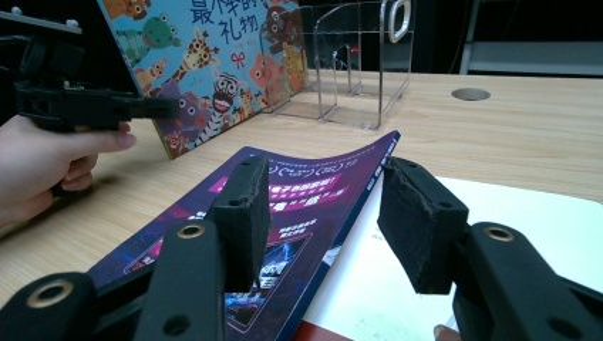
The Euclidean distance from the surface at <113, 230> to the surface at <330, 174> measures 20 centimeters.
In camera coordinates, the surface at <532, 166> has a depth of 28 centimeters.
The surface at <289, 236> and the surface at <111, 179> sit about 26 centimeters from each other.
Checking the surface at <113, 230> against the surface at <289, 236>, the farther from the camera turns out to be the surface at <113, 230>.
